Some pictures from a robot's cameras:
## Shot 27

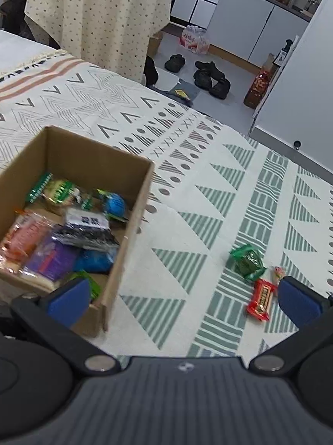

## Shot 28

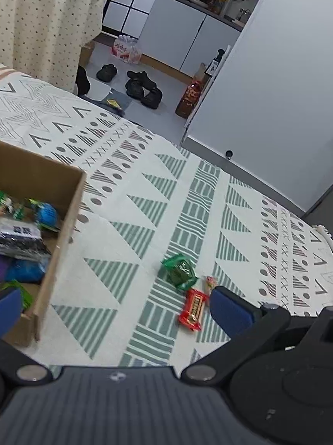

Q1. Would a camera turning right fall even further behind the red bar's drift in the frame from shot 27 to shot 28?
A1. yes

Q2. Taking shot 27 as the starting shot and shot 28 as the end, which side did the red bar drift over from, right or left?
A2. right

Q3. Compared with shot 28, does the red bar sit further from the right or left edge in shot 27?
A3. left

